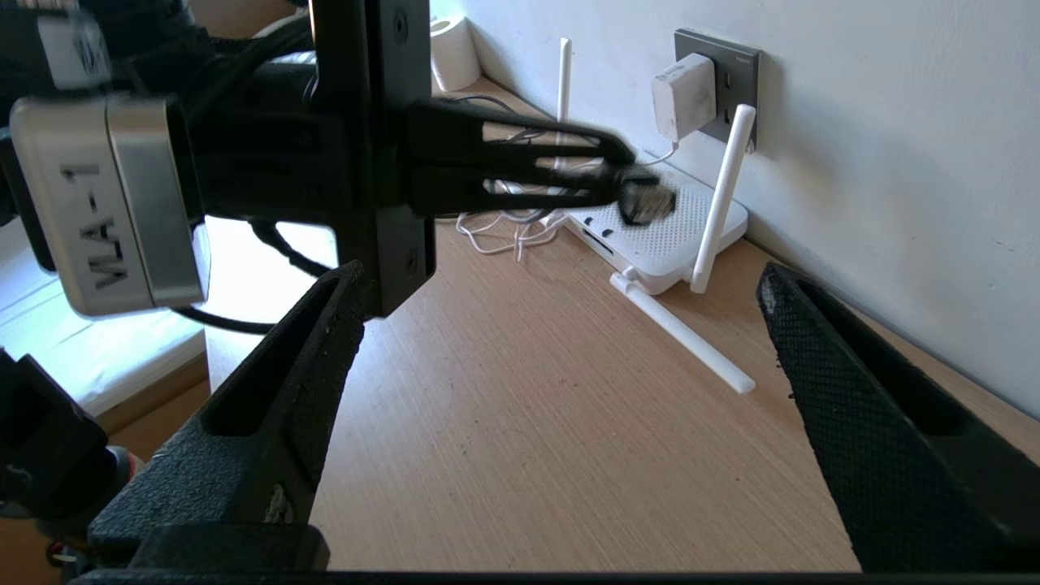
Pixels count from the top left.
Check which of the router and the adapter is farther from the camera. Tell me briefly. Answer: the router
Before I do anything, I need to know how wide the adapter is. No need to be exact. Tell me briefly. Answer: Close to 5cm.
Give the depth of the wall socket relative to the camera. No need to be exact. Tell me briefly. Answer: Roughly 41cm.
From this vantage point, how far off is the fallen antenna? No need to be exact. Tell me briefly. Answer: Approximately 44cm.
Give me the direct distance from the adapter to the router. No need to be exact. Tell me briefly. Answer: About 13cm.
